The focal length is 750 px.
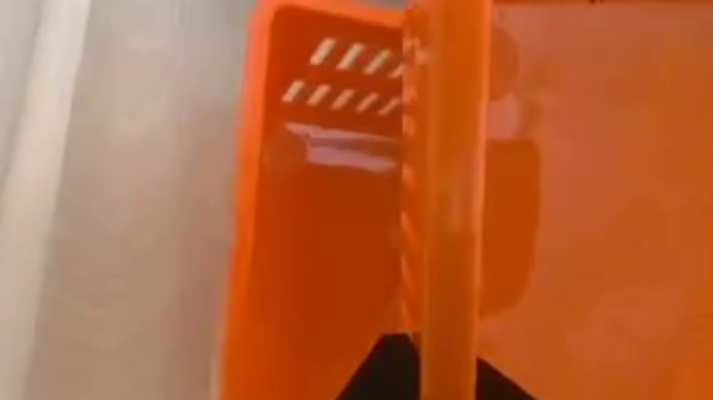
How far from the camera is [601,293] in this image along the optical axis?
15.5cm

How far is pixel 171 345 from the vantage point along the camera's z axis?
0.199 meters

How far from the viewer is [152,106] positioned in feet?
0.677

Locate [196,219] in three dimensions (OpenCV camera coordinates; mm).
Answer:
(-44, 6, 206)

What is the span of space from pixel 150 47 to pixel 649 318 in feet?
0.480

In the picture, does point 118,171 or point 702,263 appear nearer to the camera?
point 702,263

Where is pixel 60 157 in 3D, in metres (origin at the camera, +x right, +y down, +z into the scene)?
(-0.078, -0.011, 0.197)

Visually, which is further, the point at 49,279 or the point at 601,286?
the point at 49,279

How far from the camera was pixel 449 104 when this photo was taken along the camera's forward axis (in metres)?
0.068

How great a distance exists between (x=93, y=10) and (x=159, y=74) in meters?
0.024

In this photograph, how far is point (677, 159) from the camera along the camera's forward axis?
0.516 feet

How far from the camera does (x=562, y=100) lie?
151mm

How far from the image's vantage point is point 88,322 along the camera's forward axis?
193 mm

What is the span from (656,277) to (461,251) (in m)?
0.106

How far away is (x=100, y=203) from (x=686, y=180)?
0.144m

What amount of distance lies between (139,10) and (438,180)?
16.4 centimetres

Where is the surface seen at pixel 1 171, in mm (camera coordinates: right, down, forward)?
(-92, -7, 191)

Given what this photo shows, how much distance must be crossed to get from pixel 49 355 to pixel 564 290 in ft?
0.424

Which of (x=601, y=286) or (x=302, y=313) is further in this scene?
(x=302, y=313)

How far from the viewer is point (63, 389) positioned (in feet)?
0.618

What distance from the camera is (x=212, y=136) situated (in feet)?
0.691
